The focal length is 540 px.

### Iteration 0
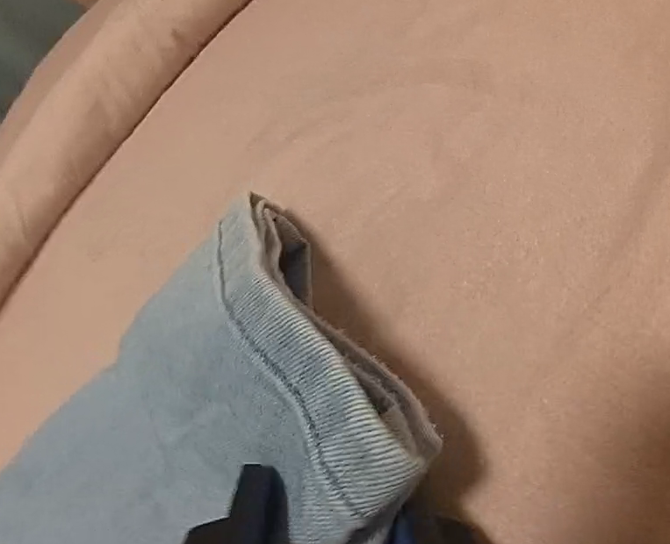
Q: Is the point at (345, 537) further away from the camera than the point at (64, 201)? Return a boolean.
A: False
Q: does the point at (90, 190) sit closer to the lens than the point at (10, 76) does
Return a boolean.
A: True

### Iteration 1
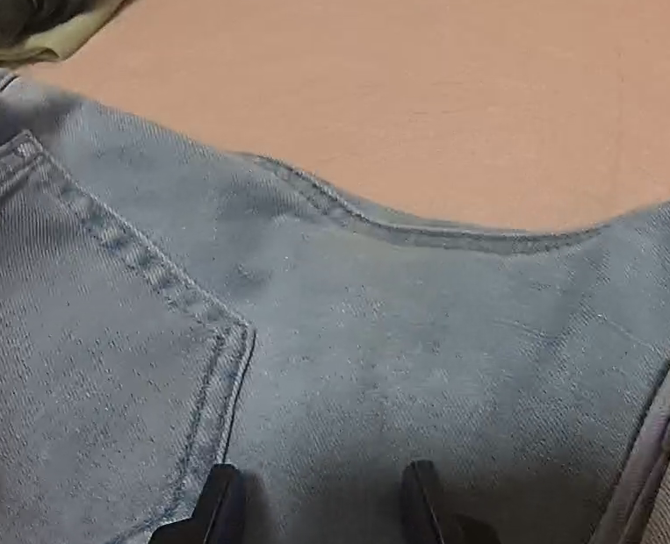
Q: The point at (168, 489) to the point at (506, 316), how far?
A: The straight-line distance between the point at (168, 489) and the point at (506, 316) is 0.090m.
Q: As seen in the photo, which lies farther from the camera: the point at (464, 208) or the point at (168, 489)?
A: Between the point at (464, 208) and the point at (168, 489), the more distant from the lens is the point at (464, 208).

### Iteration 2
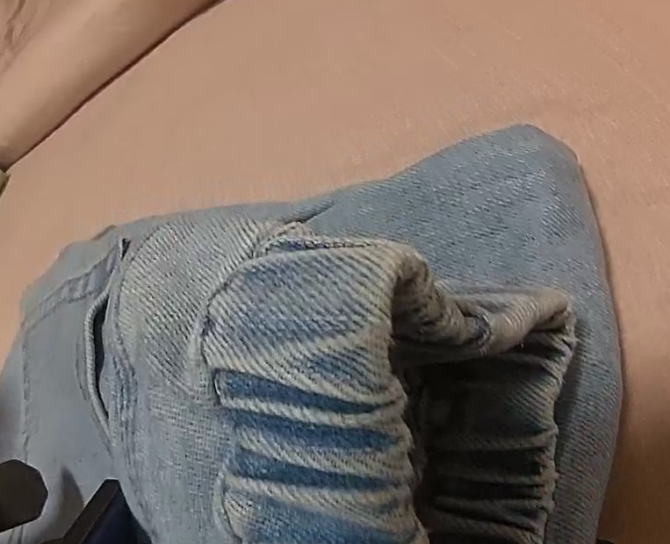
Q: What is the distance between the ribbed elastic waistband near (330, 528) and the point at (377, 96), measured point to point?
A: The distance from the ribbed elastic waistband near (330, 528) to the point at (377, 96) is 0.175m.
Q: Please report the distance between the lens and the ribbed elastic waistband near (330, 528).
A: The ribbed elastic waistband near (330, 528) is at a depth of 0.065m.
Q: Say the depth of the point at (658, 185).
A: Seen from the camera, the point at (658, 185) lies at a depth of 0.125m.
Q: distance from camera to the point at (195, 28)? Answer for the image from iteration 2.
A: The estimated depth of the point at (195, 28) from the camera is 0.388m.
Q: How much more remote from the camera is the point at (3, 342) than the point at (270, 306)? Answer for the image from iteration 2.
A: From the viewpoint, the point at (3, 342) is farther than the point at (270, 306) by approximately 0.237m.
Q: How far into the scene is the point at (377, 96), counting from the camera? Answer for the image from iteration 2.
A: The distance from the camera to the point at (377, 96) is 0.207m.
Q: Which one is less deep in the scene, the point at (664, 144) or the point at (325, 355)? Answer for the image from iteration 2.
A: Of the two, the point at (664, 144) and the point at (325, 355), the one nearest the camera is the point at (325, 355).
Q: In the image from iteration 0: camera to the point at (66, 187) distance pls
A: Along the camera's viewing axis, the point at (66, 187) is 0.459m out.
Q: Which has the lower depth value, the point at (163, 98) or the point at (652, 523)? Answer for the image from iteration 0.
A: Of the point at (652, 523) and the point at (163, 98), the one nearer the lens is the point at (652, 523).
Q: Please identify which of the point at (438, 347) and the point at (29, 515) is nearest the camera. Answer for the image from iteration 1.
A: Comparing the point at (438, 347) with the point at (29, 515), the nearer to the camera is the point at (29, 515).
